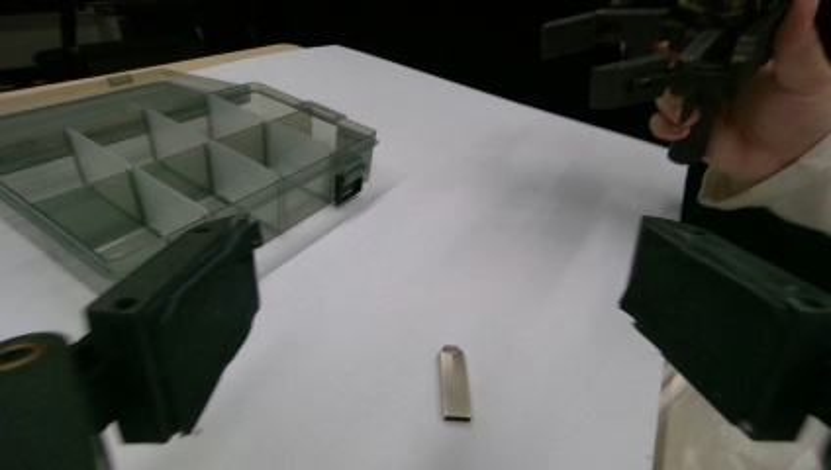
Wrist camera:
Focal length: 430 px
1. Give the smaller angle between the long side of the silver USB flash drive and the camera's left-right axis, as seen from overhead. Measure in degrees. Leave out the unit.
90
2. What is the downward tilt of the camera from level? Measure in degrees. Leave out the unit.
37
